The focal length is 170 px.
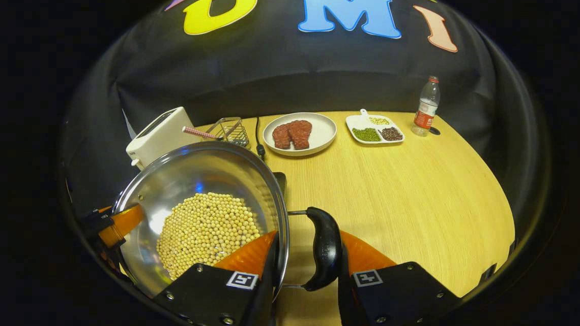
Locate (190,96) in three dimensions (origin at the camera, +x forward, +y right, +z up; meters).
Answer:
(0.516, -0.403, 0.300)

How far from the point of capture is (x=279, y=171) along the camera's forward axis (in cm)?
36.9

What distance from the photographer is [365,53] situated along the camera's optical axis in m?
0.371

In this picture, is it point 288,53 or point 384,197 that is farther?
point 288,53

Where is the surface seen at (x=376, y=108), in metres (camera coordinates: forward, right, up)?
(0.522, 0.319, 0.235)

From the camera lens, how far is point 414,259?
16.0 centimetres

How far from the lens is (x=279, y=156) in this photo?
409mm

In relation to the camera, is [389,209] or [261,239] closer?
[261,239]

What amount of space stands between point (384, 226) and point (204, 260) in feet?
0.903

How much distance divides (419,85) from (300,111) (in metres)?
0.487

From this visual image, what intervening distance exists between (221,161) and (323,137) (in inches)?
11.87

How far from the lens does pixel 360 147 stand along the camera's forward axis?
1.279 feet

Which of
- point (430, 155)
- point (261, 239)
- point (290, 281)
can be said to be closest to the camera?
point (261, 239)

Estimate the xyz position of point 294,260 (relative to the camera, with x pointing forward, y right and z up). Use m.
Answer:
(0.213, 0.004, -0.171)

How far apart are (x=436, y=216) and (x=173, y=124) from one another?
0.671 m

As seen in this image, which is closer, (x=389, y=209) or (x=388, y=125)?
(x=389, y=209)

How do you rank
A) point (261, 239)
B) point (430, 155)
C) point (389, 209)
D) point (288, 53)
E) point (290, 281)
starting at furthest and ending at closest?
point (288, 53) → point (430, 155) → point (389, 209) → point (290, 281) → point (261, 239)

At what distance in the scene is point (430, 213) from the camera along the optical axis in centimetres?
21.3

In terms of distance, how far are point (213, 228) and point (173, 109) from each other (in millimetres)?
471

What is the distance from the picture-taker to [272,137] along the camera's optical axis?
17.70 inches

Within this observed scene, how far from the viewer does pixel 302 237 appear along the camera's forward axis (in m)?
0.243

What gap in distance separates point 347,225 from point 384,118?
421mm

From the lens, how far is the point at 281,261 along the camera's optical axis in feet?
0.298
